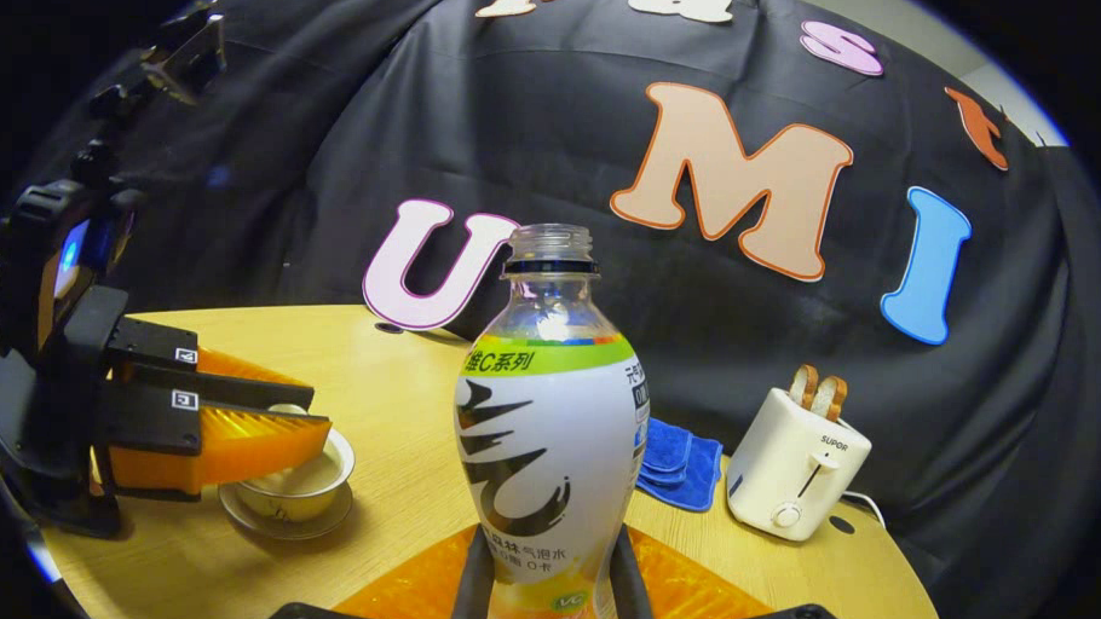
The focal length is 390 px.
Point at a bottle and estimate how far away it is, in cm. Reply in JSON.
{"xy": [551, 400], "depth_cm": 9.5}
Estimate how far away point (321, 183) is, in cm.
77.1
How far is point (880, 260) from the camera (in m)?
0.52
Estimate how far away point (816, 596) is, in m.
0.27
